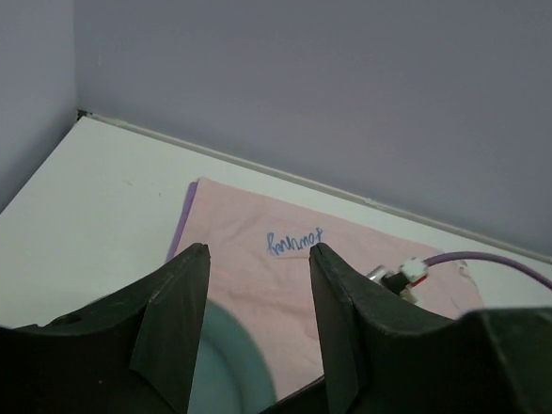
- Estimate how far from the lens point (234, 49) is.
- ~0.605 m
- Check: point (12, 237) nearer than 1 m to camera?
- Yep
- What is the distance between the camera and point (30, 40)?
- ~0.490 m
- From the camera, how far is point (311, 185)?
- ~0.768 m
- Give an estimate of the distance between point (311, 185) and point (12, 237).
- ~0.518 m
